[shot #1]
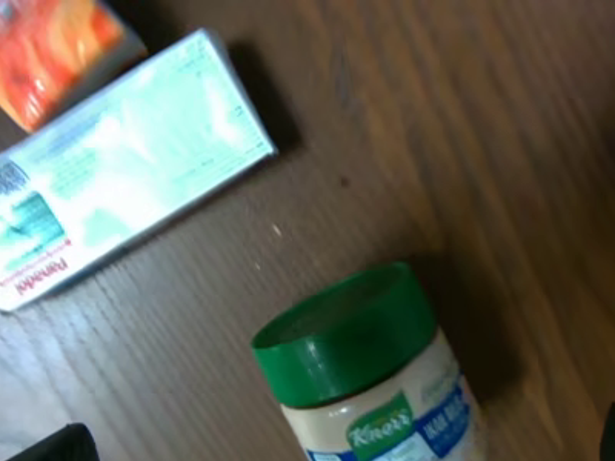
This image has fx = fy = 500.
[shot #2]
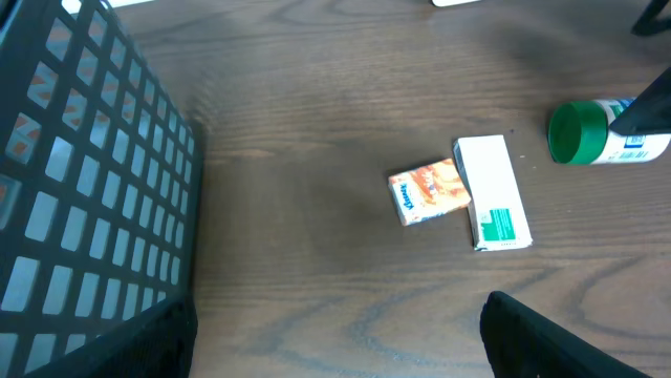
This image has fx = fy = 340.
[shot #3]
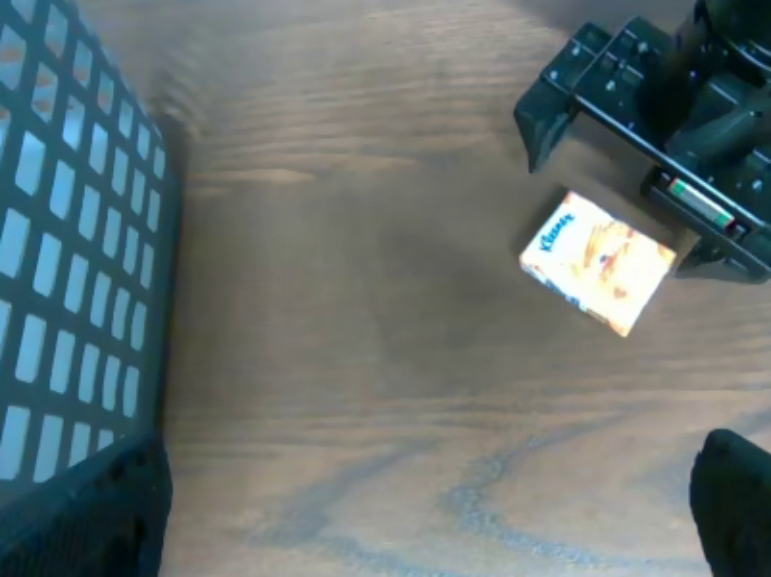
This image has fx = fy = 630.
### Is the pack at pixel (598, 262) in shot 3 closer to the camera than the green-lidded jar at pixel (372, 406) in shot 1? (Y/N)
N

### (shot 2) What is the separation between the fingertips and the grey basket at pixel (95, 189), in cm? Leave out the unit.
21.4

